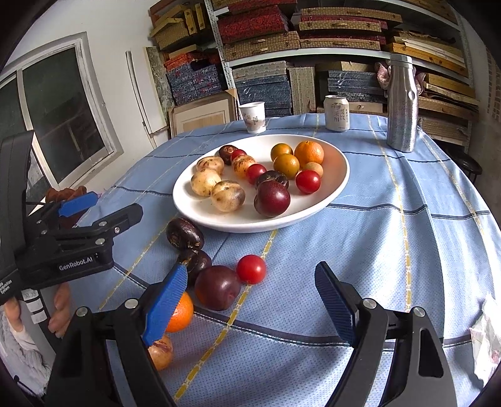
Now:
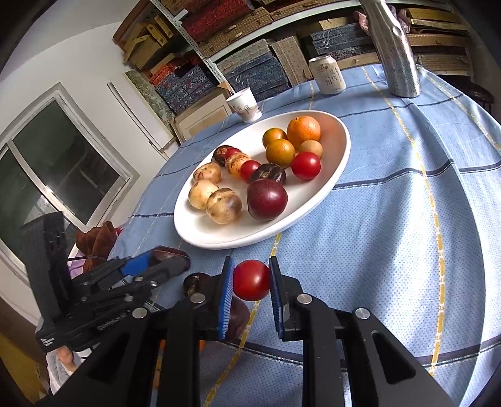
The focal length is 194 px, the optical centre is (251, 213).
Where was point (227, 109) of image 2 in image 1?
[226, 115]
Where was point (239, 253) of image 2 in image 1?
[235, 239]
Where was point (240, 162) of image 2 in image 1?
[248, 164]
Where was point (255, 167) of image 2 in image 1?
[262, 171]
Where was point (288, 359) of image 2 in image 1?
[279, 337]
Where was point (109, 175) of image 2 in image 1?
[92, 143]
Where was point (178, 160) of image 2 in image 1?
[173, 148]
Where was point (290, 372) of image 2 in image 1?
[280, 349]
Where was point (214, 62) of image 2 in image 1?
[231, 67]
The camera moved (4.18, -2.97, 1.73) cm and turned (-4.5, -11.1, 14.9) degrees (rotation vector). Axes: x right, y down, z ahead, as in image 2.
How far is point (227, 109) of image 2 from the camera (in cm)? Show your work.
In image 1: (226, 115)
Lens distortion: too large to triangulate
Depth ≈ 122.6 cm
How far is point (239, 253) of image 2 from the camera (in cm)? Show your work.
In image 1: (235, 239)
Lens distortion: small
With the camera's turn undone = (235, 239) rotated by (4.5, 11.1, -14.9) degrees = (278, 222)
Shift in x = 278 − 239 = 39 px
Pixels from centre = 278 − 251 = 27 px
Depth = (focal length × move right − pixels from centre × move ahead) / shift = (194 × 4.18 − 27 × 1.73) / 39 = (810.92 − 46.71) / 39 = 764.21 / 39 = 19.6 cm
